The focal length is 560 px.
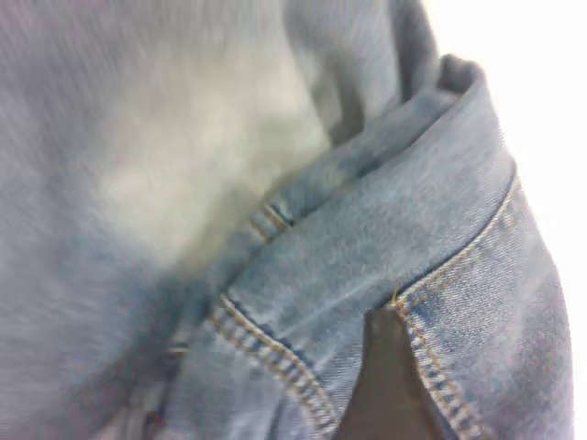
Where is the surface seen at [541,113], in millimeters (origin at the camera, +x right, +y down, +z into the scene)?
(129, -61, 301)

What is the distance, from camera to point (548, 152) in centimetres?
30.8

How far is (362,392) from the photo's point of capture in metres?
0.09

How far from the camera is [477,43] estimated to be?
0.27 meters

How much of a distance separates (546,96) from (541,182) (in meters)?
0.05

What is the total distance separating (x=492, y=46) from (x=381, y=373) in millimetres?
229

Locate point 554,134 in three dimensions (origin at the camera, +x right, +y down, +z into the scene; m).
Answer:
(0.139, -0.051, 0.308)

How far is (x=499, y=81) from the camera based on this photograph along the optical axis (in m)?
0.28

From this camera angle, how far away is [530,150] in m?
0.30

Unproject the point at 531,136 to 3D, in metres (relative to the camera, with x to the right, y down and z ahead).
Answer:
(0.123, -0.048, 0.300)

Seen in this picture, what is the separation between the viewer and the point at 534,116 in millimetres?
299

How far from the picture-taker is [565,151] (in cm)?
31.5

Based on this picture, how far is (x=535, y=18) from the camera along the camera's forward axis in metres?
0.29

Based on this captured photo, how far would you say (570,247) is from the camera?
0.33 m
